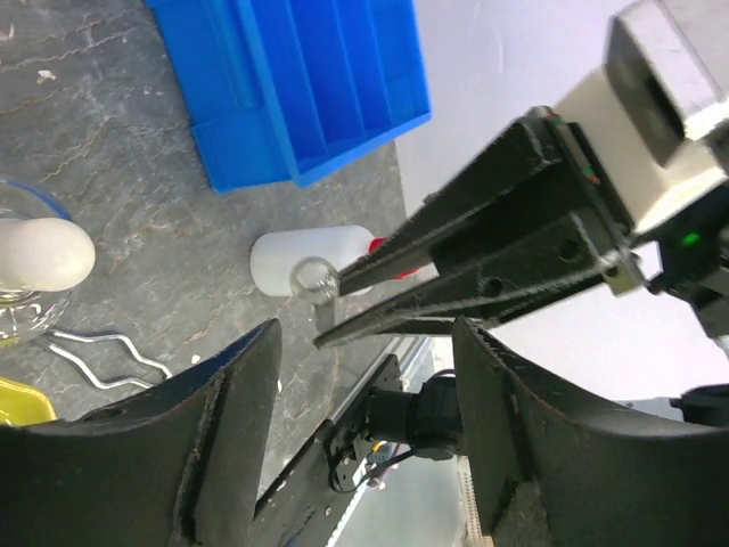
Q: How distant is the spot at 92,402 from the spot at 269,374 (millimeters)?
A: About 201 millimeters apart.
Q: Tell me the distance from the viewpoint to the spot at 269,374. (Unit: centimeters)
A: It's about 12.9 centimeters away.
